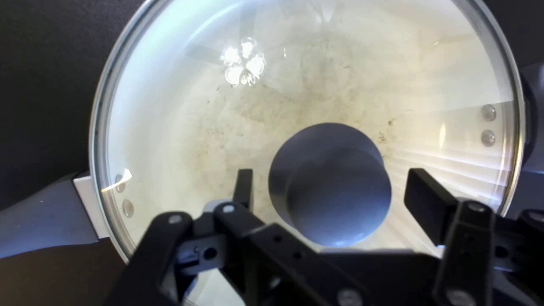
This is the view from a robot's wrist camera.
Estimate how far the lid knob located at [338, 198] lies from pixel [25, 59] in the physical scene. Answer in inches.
9.8 inches.
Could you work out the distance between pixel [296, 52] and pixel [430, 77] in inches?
4.2 inches.
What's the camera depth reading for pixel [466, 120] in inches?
9.2 inches.
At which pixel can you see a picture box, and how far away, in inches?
I don't see the picture box anywhere in the frame.
